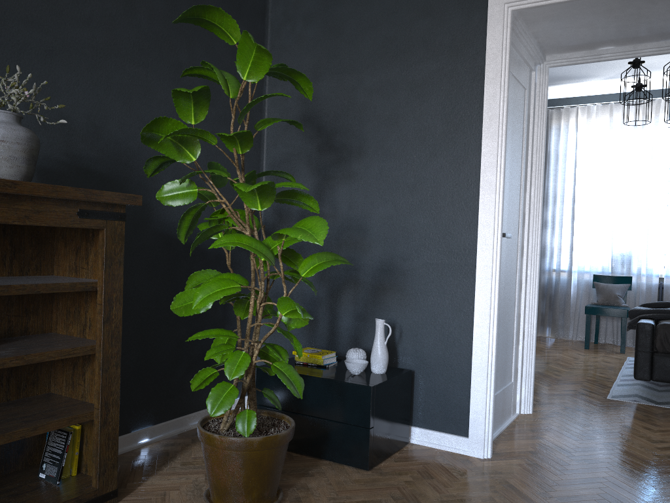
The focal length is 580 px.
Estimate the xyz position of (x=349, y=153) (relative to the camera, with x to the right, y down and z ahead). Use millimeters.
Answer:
(79, -599, 3247)

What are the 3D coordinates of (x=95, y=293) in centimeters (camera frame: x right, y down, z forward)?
(-91, 12, 221)

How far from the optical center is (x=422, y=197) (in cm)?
303

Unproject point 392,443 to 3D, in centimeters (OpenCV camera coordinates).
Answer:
(28, 89, 281)

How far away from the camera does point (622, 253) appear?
665cm

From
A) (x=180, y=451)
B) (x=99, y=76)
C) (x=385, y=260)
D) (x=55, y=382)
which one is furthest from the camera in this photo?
(x=385, y=260)

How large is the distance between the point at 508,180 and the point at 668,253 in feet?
13.8

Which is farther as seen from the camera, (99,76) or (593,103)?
(593,103)

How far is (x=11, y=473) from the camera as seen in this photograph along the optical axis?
2228 mm

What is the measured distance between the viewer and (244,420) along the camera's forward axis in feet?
6.95

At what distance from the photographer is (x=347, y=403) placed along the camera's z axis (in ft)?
8.69

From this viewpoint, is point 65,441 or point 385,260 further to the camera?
point 385,260

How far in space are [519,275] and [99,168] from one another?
7.95 ft

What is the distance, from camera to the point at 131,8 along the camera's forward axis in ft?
8.73

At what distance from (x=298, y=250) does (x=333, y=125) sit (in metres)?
0.75

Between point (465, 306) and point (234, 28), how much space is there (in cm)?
167

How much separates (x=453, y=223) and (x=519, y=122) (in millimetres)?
900

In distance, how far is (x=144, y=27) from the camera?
8.97ft

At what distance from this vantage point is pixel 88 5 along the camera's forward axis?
8.11ft

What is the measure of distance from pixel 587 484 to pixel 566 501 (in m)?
0.24

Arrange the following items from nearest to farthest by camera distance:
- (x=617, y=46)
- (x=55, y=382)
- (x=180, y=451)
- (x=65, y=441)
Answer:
(x=65, y=441)
(x=55, y=382)
(x=180, y=451)
(x=617, y=46)

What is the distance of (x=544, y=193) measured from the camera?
7.07 metres

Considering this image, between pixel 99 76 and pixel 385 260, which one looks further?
pixel 385 260
